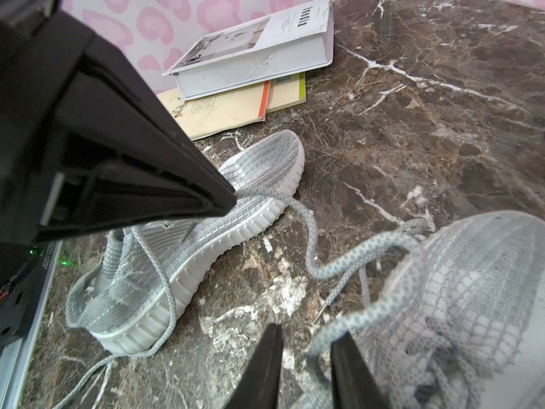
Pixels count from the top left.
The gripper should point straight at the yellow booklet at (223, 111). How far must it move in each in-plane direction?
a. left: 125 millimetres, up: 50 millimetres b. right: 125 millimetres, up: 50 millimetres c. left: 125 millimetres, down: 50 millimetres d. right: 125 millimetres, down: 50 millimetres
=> a.
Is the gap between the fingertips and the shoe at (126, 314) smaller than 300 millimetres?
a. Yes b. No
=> a.
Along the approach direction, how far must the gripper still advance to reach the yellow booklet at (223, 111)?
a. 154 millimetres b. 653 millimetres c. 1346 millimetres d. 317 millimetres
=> d.
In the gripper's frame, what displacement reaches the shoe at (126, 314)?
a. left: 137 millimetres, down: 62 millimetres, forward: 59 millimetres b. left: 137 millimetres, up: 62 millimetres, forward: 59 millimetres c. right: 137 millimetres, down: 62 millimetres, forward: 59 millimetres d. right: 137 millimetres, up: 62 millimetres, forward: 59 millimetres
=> a.
